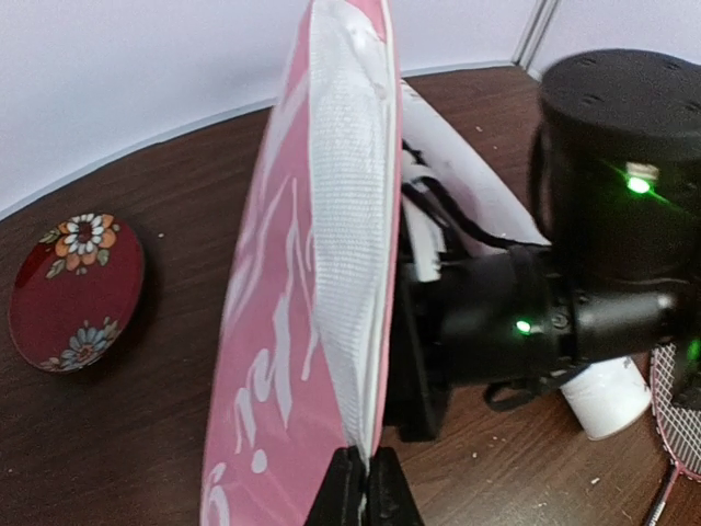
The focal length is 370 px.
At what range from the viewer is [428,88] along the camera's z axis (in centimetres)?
46.7

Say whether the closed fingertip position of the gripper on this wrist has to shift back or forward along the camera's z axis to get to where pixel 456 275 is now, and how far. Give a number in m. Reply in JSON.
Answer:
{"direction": "forward", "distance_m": 0.041}

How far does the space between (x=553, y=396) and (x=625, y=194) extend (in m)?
0.261

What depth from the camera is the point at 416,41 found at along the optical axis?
0.465 m

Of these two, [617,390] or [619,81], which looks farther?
[617,390]

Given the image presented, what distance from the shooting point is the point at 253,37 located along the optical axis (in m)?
0.355

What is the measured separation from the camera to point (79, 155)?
13.47 inches

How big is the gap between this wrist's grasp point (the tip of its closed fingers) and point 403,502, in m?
0.029

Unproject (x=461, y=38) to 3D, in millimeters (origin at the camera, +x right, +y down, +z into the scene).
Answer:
(163, -377, 494)

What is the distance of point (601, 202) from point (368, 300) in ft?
0.209

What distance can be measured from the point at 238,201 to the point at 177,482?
0.830 feet

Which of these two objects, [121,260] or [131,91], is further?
[131,91]

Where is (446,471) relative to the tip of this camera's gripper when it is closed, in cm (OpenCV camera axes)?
(6.3, 9.4, 15.0)

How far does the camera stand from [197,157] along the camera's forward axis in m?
0.361

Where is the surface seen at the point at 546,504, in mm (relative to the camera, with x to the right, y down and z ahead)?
(151, 186, 232)

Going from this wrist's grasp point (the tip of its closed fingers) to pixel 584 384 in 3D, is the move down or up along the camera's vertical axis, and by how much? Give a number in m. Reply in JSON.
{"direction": "down", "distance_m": 0.030}

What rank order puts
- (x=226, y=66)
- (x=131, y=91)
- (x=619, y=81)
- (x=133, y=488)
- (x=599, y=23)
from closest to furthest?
(x=619, y=81) < (x=133, y=488) < (x=131, y=91) < (x=226, y=66) < (x=599, y=23)

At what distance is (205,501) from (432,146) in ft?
1.127

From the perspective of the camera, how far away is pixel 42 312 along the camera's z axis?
0.248 m

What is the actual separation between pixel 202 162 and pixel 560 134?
366mm

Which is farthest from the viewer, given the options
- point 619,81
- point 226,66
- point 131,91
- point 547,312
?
point 226,66

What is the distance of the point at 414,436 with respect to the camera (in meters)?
0.120

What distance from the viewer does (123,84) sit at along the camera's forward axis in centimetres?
31.5

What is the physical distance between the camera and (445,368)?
13.0 cm

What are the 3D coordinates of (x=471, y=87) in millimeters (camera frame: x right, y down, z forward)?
(167, -280, 487)

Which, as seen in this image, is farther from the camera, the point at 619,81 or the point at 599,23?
the point at 599,23

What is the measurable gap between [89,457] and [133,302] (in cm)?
13.3
